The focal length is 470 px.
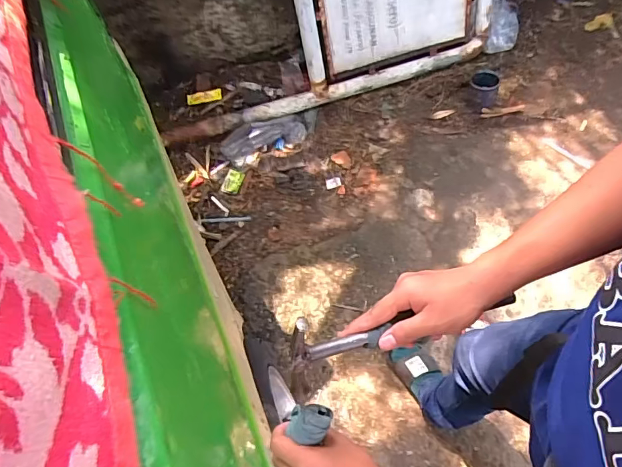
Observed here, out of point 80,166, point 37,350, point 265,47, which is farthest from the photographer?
point 265,47

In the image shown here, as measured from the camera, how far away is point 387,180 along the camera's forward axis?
1.51m

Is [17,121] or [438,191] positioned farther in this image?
[438,191]

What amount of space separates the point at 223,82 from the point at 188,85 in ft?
0.40

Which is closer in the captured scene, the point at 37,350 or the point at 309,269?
the point at 37,350

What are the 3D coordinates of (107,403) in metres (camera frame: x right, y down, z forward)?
(-0.146, 0.123, 0.339)

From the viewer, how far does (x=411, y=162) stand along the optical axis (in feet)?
5.03

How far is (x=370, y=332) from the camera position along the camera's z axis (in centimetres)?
45.1

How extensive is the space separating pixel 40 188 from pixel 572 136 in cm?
158.8

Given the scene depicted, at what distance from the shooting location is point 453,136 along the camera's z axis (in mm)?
1565

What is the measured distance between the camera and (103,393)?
13.48 inches

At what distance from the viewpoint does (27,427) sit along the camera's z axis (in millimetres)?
260

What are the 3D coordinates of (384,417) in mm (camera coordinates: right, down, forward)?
(199, 493, 1207)

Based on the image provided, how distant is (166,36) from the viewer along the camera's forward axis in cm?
159.2

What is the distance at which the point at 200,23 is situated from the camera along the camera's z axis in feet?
5.18

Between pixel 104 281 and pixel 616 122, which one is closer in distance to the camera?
pixel 104 281

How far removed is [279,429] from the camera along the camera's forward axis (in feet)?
1.65

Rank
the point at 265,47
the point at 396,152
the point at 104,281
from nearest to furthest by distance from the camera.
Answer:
the point at 104,281, the point at 396,152, the point at 265,47

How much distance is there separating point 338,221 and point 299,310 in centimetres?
31.9

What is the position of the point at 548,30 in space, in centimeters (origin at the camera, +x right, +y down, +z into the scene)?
(87.6, -74.5, 171.8)

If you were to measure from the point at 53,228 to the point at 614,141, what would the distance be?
5.503 feet

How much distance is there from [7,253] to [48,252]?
65 mm

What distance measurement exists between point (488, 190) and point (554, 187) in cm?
21.9
